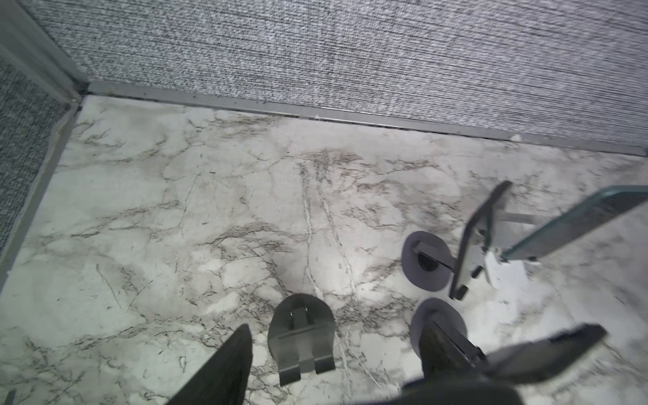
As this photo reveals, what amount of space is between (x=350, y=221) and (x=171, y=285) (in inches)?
9.86

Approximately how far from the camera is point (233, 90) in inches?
15.67

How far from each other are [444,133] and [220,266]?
0.454 metres

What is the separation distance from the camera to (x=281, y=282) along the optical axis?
0.307m

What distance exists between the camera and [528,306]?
349 mm

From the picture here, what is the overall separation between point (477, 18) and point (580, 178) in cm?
37.8

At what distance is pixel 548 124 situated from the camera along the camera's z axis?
47.2cm

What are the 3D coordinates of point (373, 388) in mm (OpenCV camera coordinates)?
(50, 212, 284)

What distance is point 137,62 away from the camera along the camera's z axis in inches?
14.04

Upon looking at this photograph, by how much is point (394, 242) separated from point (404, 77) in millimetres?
261

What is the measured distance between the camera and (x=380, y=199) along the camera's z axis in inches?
14.53

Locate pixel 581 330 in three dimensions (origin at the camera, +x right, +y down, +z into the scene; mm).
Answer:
(182, 84, 166)

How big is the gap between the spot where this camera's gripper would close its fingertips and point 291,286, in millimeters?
225

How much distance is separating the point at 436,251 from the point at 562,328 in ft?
0.769

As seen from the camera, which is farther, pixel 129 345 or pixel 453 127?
pixel 453 127

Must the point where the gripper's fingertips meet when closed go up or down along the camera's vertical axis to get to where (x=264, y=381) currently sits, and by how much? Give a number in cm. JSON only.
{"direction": "down", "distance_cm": 14.2}

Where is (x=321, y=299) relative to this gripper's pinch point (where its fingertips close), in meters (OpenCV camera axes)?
(-0.015, 0.065, 0.214)

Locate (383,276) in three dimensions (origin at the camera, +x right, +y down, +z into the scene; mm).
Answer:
(73, 93, 330)

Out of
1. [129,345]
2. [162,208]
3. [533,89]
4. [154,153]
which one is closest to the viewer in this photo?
[129,345]

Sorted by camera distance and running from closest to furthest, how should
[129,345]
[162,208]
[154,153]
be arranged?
[129,345] < [162,208] < [154,153]

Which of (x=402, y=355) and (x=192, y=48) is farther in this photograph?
(x=192, y=48)

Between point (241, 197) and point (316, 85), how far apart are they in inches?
8.81

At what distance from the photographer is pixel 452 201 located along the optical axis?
0.388 metres

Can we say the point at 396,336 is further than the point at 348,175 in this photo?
No

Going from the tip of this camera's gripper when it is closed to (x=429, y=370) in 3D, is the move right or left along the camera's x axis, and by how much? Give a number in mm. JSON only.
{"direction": "right", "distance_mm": 35}

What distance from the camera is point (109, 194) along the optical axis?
30.8 centimetres

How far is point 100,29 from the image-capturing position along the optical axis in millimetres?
318
